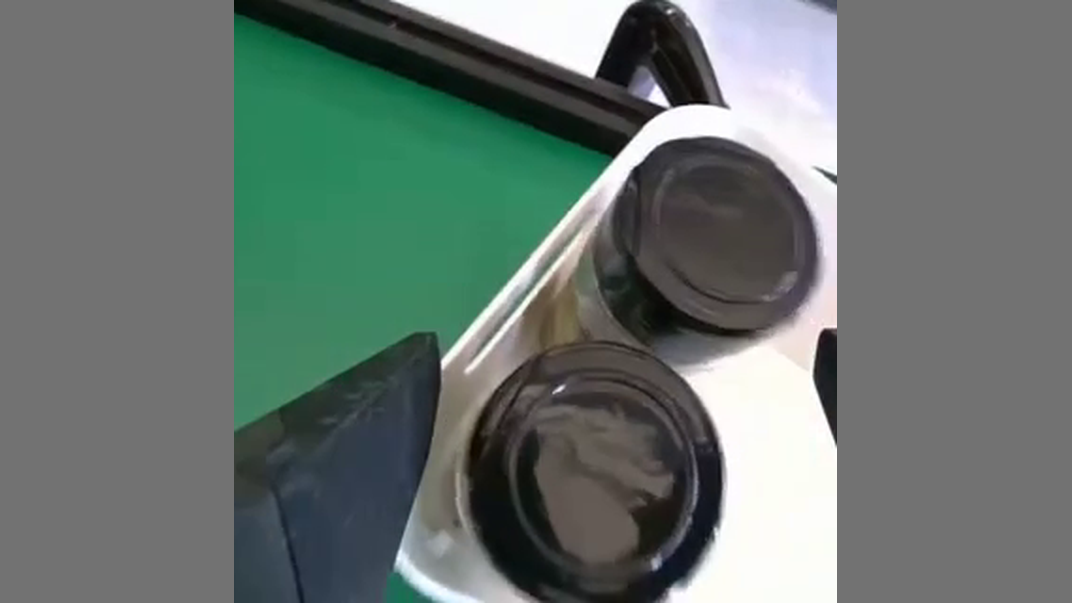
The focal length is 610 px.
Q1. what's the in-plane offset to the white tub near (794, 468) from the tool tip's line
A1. 7.3 centimeters right; 9.6 centimeters down

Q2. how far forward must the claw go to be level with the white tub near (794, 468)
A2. 9.0 centimeters

